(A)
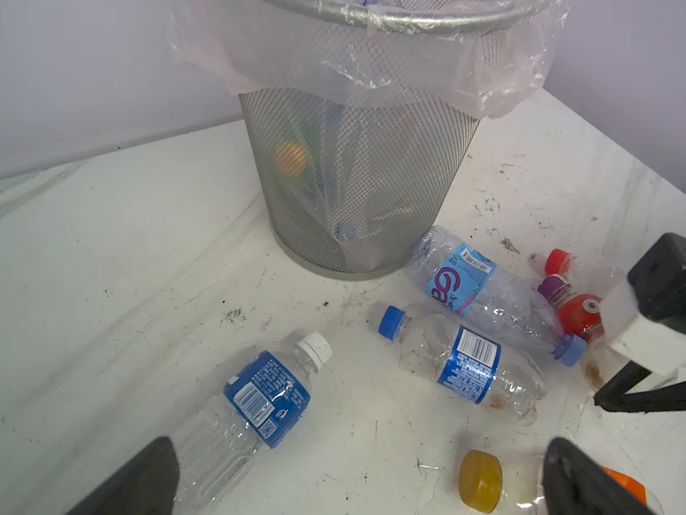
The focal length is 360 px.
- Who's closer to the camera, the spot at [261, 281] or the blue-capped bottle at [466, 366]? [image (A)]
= blue-capped bottle at [466, 366]
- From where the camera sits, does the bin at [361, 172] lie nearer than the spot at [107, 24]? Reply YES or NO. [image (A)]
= YES
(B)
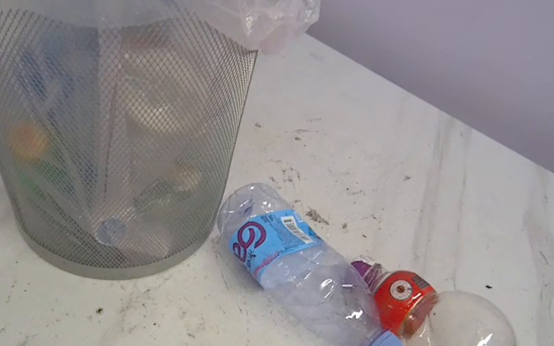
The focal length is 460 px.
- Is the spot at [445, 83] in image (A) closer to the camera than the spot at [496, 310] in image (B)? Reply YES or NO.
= YES
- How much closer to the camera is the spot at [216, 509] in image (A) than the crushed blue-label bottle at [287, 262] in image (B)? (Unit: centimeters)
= 9.7
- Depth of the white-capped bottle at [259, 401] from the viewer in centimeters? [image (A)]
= 29.2
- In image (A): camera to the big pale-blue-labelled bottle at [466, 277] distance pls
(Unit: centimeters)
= 37.7
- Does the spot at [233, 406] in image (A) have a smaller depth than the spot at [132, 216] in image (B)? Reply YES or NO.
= YES
